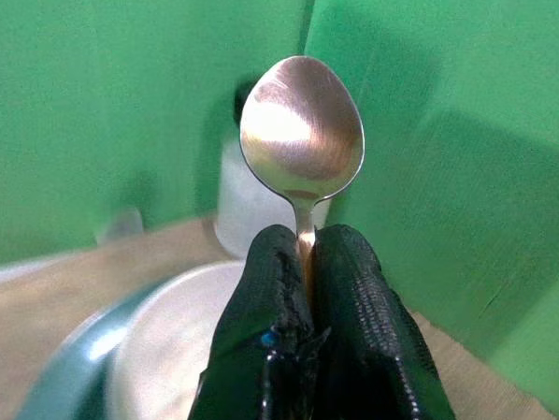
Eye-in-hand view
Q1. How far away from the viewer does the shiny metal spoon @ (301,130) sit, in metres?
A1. Looks like 0.126 meters.

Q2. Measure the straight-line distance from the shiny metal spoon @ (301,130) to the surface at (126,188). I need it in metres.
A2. Close to 0.253 meters.

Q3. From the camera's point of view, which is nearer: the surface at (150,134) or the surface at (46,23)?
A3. Pretty sure it's the surface at (46,23).

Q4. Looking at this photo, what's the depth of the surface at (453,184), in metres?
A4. The surface at (453,184) sits about 0.273 meters away.

